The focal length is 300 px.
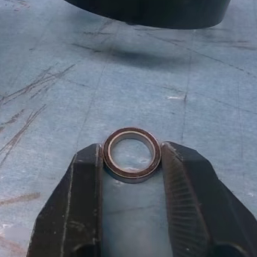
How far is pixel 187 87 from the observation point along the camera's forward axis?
0.430 feet

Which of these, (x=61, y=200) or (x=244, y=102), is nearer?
(x=61, y=200)

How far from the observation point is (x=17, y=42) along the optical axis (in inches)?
5.58

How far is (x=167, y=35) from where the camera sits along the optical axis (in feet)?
0.497

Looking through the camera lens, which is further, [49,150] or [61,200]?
[49,150]

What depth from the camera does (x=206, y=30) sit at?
15.6 centimetres

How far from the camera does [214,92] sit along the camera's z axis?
130 mm

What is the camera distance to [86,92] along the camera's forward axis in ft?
0.410

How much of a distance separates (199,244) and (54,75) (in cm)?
9.3

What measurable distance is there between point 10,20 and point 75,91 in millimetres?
65

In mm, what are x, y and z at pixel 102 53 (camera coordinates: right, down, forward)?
(-12, -36, 140)

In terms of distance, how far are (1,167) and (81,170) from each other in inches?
1.45

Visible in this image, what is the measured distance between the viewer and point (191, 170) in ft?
0.260

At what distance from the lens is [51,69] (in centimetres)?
13.2

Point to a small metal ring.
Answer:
(131, 154)

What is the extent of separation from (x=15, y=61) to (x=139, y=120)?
0.216 feet

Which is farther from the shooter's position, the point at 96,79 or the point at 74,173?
the point at 96,79

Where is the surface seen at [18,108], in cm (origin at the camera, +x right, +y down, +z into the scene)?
(-4.5, -0.8, 11.7)
